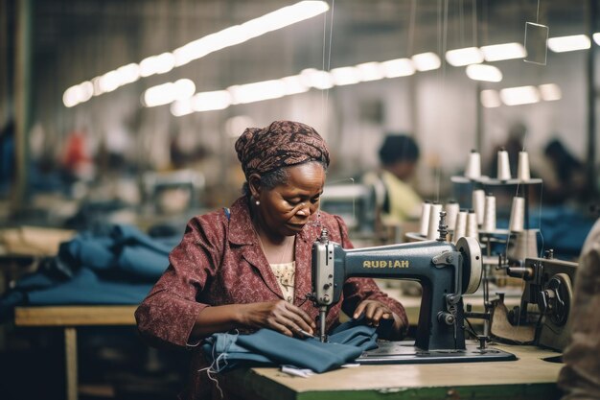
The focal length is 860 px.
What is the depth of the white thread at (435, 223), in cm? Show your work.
Endpoints: (437, 204), (431, 240)
Physical span ≈ 12.2 cm
Span in the image = √((437 - 431)² + (240 - 204)²) = 36 px
Distance = focal length × physical span / span in the image = 860 × 12.2 / 36 = 291.4 cm
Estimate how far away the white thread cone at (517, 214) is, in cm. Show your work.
Endpoints: (518, 196), (516, 232)
Physical span ≈ 12.4 cm
Span in the image = √((518 - 516)² + (232 - 196)²) = 36 px
Distance = focal length × physical span / span in the image = 860 × 12.4 / 36 = 296.2 cm
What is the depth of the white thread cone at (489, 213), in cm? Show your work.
Endpoints: (492, 195), (488, 232)
Physical span ≈ 13.1 cm
Span in the image = √((492 - 488)² + (232 - 195)²) = 37 px
Distance = focal length × physical span / span in the image = 860 × 13.1 / 37 = 304.5 cm
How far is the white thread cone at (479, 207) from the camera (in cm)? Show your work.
Endpoints: (480, 189), (479, 225)
Physical span ≈ 12.9 cm
Span in the image = √((480 - 479)² + (225 - 189)²) = 36 px
Distance = focal length × physical span / span in the image = 860 × 12.9 / 36 = 308.2 cm
